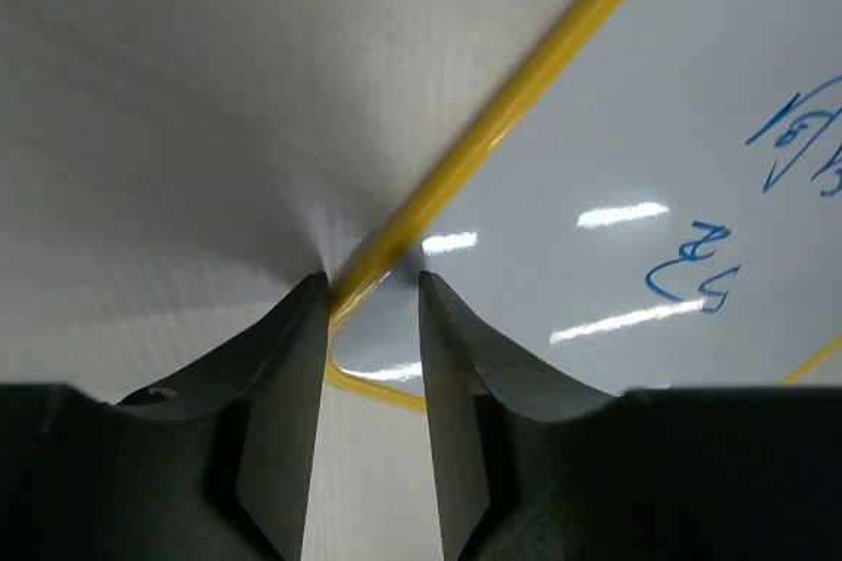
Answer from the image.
How much left-right adjustment before the fingers are lined up with the whiteboard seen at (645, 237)?
A: 8.2 centimeters right
B: 8.2 centimeters left
Answer: A
How far does the TCP still need to travel forward to reach the level of the whiteboard?
Answer: 2.3 centimeters
